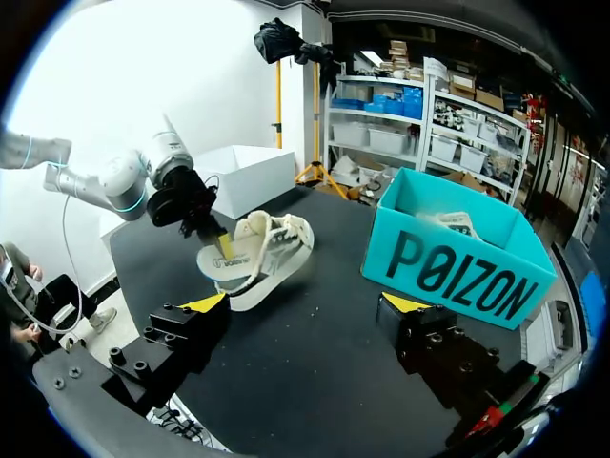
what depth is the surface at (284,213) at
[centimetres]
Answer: 59.5 cm
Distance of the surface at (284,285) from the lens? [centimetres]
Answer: 36.5 cm
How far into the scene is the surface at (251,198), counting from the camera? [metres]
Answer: 0.592 m
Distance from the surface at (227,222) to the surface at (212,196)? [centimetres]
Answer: 26.3 cm
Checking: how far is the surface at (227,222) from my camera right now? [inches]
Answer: 21.6 in
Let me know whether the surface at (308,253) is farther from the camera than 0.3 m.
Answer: Yes
